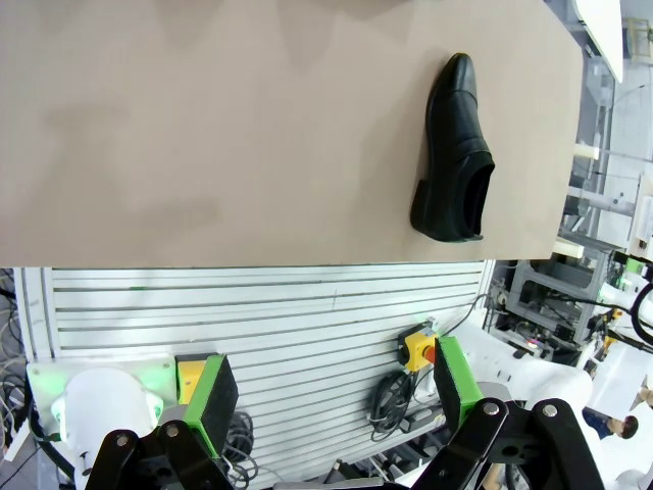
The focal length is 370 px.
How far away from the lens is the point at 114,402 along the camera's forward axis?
41.6 cm

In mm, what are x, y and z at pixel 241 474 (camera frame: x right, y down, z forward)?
(-169, 438, 623)

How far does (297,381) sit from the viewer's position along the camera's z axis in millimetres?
690

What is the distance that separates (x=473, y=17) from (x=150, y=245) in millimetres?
574

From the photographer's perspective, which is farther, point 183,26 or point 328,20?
point 328,20

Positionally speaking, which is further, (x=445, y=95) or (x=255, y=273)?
(x=255, y=273)

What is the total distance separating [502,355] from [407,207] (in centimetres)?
49.6

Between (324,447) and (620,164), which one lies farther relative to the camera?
(620,164)

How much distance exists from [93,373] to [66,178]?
311 mm

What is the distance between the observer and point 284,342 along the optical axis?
0.643 m

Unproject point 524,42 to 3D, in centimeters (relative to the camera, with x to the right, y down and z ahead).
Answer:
(38.9, -41.0, 57.6)

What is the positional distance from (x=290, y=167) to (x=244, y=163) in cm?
5.4

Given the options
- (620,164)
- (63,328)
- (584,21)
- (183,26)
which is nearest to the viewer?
(183,26)

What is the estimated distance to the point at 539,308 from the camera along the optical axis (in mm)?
2299

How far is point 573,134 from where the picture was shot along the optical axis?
2.588ft

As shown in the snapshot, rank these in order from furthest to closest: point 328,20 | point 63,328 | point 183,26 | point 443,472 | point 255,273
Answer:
1. point 255,273
2. point 63,328
3. point 328,20
4. point 183,26
5. point 443,472

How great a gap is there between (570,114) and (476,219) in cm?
57.5

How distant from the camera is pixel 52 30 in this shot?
0.222 meters

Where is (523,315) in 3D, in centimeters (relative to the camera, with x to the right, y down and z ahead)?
(136.3, 45.2, 230.7)

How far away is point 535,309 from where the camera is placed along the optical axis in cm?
228.5

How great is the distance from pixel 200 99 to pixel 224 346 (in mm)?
398

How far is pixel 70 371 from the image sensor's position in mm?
429

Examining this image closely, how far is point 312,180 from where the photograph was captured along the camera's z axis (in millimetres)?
421
